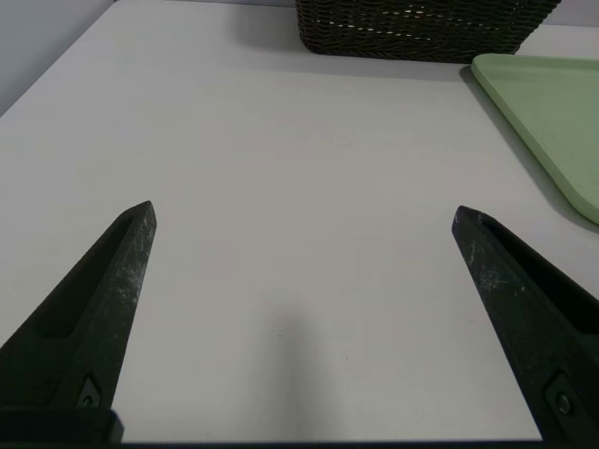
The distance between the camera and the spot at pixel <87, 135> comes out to 295 millimetres.
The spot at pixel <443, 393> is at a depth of 180 millimetres.
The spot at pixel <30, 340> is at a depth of 69 millimetres.
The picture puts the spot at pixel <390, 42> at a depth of 429 millimetres.
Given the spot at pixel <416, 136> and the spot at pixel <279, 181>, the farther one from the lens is the spot at pixel <416, 136>.
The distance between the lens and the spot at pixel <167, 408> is 162 millimetres.
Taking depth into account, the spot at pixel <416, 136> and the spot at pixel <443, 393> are 213 millimetres apart.
